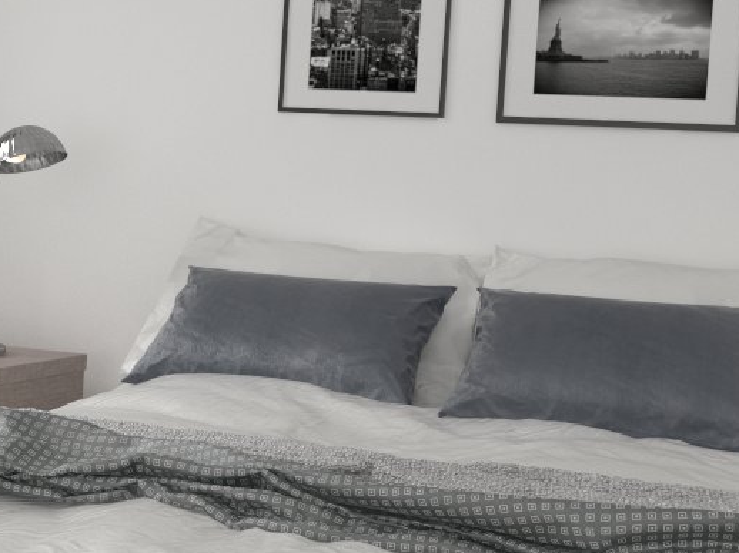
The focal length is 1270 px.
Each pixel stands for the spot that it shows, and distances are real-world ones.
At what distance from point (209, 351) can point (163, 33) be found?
1.29 metres

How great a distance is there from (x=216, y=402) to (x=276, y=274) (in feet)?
2.22

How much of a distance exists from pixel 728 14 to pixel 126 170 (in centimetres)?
198

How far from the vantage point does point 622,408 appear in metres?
3.07

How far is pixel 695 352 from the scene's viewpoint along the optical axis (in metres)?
3.11

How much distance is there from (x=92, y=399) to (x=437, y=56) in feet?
4.90

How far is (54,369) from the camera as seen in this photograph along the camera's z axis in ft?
12.7

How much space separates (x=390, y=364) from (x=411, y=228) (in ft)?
2.50

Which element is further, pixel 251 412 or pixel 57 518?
pixel 251 412

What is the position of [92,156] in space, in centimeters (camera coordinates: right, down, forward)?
(-93, -40, 426)

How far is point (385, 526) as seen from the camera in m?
2.05

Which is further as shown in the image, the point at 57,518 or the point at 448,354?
the point at 448,354

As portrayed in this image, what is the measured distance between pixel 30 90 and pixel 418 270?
1565 millimetres

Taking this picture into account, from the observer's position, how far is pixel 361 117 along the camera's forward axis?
3981 mm

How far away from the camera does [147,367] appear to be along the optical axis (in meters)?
3.45

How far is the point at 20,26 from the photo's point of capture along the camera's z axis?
4.33m

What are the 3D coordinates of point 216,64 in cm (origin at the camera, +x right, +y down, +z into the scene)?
(-50, -69, 412)

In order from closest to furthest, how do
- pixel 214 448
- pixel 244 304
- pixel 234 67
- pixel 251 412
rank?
1. pixel 214 448
2. pixel 251 412
3. pixel 244 304
4. pixel 234 67

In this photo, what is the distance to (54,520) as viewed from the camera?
208 centimetres

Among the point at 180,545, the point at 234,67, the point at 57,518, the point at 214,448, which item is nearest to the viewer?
the point at 180,545

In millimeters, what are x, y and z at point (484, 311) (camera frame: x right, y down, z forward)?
(313, 95, 3435)

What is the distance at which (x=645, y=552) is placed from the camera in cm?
189

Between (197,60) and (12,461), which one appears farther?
(197,60)
